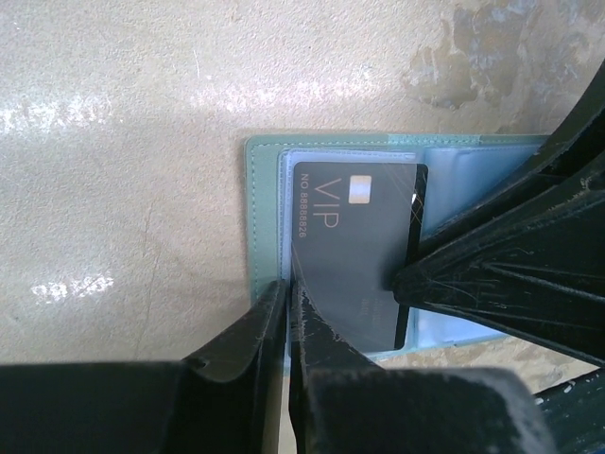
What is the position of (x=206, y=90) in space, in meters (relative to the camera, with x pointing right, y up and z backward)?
(-0.036, 0.050, -0.130)

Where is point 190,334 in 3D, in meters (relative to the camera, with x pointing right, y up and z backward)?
(-0.048, -0.042, -0.149)

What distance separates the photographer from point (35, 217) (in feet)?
0.41

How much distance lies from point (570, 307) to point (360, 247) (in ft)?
0.25

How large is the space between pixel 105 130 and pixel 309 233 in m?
0.08

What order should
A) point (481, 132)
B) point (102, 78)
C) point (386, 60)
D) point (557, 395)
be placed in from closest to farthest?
point (102, 78)
point (386, 60)
point (481, 132)
point (557, 395)

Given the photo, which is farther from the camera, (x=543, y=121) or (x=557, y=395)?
(x=557, y=395)

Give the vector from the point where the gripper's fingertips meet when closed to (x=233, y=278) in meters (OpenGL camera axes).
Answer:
(-0.022, 0.005, -0.001)

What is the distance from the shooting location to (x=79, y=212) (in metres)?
0.13

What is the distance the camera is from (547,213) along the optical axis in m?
0.12

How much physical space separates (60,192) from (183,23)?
7.1cm

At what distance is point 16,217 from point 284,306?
0.10 metres

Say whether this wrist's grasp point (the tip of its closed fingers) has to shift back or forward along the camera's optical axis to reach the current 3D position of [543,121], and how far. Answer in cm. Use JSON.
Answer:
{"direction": "forward", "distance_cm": 2.8}

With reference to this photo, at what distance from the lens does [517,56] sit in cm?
16.4

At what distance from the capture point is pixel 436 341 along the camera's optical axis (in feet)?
0.60

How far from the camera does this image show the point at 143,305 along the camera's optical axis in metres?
0.14

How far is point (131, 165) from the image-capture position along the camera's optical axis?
0.422 feet

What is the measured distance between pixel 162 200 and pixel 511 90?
159 mm

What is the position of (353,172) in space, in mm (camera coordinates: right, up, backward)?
(17, 22, -145)

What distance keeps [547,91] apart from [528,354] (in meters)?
0.14

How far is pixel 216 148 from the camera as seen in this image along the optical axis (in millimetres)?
136

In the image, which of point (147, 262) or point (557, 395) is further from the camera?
point (557, 395)

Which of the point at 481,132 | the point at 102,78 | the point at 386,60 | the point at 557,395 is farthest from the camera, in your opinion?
the point at 557,395

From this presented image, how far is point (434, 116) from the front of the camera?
158mm

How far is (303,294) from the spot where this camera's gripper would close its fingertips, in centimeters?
2.2

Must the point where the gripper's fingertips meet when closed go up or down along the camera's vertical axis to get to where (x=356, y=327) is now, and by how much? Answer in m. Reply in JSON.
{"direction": "down", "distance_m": 0.019}

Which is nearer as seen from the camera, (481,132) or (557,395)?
(481,132)
